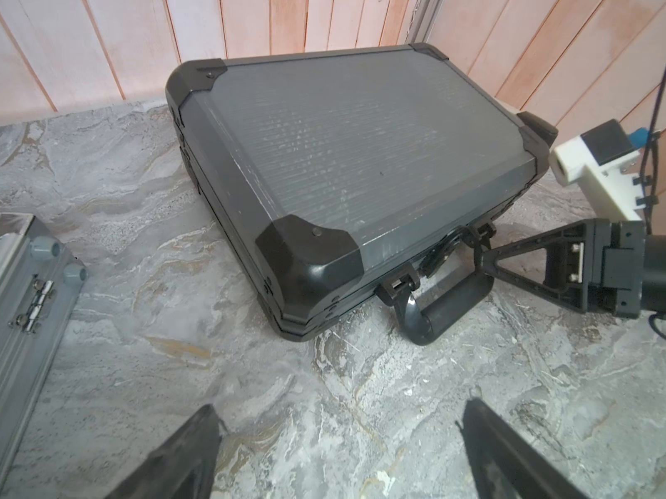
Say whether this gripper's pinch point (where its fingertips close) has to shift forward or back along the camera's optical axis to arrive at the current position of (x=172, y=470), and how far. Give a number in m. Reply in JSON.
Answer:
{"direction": "back", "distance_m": 0.026}

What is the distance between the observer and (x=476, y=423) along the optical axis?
8.3cm

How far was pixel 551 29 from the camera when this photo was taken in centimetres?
44.8

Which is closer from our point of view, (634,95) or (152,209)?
(152,209)

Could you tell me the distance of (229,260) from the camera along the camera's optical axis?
25.3cm

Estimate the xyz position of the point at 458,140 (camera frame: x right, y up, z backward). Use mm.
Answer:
(112, 91, -247)

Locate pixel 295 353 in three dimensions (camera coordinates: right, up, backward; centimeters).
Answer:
(-2.9, -7.8, -22.3)

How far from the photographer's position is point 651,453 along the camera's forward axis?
23.8cm

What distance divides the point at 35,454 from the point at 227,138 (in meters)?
0.209

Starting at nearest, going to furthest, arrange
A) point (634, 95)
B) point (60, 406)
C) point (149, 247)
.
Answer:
point (60, 406) → point (149, 247) → point (634, 95)

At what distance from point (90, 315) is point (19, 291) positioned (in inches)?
2.01

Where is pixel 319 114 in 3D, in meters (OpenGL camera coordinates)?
(-0.010, 0.099, -0.222)

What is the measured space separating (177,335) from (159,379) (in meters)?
0.029

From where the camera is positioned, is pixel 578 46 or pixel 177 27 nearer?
pixel 177 27

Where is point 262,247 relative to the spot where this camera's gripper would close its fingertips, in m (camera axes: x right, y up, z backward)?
(-0.043, 0.053, -0.065)

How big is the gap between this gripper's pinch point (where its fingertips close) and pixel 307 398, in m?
0.126

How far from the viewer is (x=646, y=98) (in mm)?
406

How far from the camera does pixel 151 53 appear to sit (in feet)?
1.145

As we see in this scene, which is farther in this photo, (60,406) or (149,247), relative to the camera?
(149,247)

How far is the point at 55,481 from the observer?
0.530ft

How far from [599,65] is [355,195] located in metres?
0.525

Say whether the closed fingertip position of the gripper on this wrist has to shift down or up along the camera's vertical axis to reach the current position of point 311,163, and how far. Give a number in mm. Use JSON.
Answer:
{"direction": "up", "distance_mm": 106}

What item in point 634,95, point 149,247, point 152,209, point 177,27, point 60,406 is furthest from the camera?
point 634,95

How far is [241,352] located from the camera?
216mm

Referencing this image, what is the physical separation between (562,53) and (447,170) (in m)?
0.439

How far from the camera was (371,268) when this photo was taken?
0.173 metres

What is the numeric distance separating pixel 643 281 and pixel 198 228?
1.155ft
